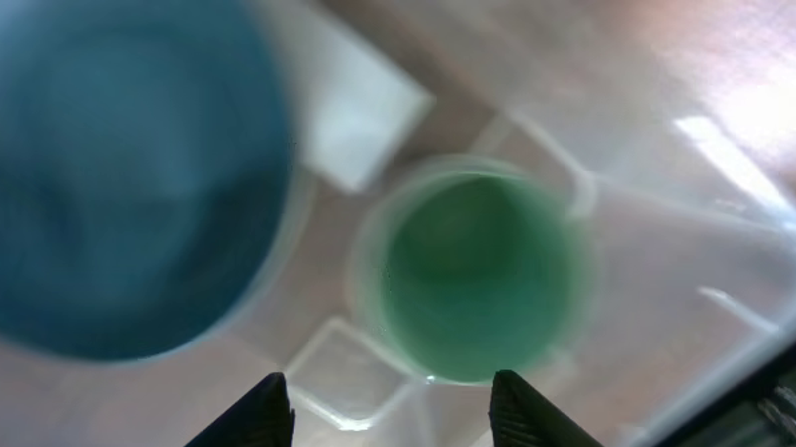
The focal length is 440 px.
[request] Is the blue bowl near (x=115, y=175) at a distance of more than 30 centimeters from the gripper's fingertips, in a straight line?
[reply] no
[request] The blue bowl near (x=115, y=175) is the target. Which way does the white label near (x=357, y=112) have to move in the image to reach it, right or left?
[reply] left
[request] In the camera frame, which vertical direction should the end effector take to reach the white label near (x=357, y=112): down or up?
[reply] up
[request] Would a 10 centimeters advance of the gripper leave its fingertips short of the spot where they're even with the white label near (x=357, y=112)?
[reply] yes
